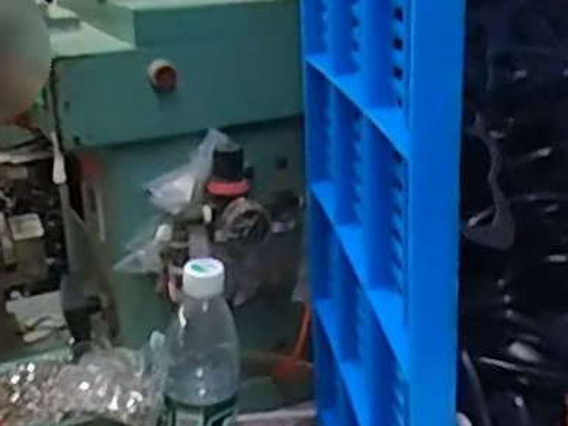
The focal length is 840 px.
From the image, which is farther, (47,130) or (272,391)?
(272,391)

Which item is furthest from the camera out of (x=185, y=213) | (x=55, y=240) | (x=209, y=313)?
(x=55, y=240)

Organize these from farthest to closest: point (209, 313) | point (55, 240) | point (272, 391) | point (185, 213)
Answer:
1. point (55, 240)
2. point (272, 391)
3. point (185, 213)
4. point (209, 313)

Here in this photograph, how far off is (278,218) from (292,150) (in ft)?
0.22

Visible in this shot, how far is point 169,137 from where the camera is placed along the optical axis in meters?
0.80

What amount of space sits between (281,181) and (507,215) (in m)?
0.36

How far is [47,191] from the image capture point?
3.853 ft

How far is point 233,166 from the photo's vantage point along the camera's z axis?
0.80 metres

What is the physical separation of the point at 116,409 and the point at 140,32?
34.0 cm

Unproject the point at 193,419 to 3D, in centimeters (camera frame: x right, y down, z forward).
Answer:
(-7.3, 16.8, 70.4)

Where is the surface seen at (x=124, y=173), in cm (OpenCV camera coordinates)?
(-15.2, -3.8, 81.2)

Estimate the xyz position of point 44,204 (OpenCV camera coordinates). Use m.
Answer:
(-0.331, -0.013, 1.189)

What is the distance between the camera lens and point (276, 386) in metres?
0.91

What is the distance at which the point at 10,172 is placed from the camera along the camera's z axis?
0.90m

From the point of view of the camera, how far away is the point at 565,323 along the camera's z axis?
1.649ft

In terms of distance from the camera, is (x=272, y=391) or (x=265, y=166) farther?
(x=272, y=391)

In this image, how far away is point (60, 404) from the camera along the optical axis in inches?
31.60

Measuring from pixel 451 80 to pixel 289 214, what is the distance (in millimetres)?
486

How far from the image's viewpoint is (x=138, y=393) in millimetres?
807

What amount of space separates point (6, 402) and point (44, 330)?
18.7 cm

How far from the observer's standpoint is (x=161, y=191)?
781mm

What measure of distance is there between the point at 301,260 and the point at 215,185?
0.12m

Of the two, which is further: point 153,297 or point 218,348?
point 153,297
